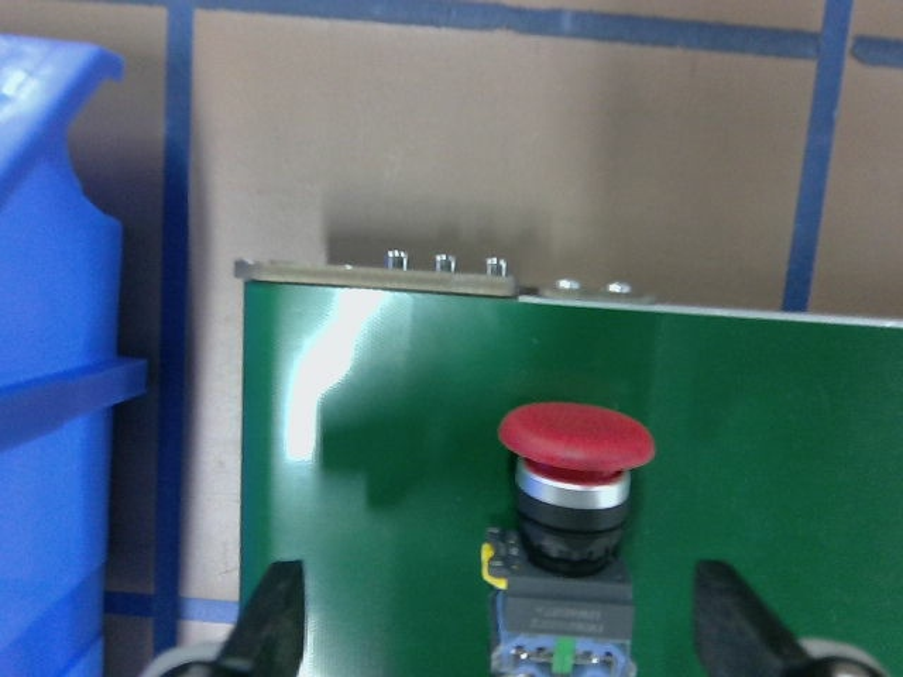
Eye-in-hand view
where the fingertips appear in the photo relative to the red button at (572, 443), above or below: below
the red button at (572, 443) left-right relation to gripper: right
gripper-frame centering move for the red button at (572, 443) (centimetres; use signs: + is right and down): (1.9, -2.8)
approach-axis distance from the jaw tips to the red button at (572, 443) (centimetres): 1.8
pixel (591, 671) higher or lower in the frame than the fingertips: lower
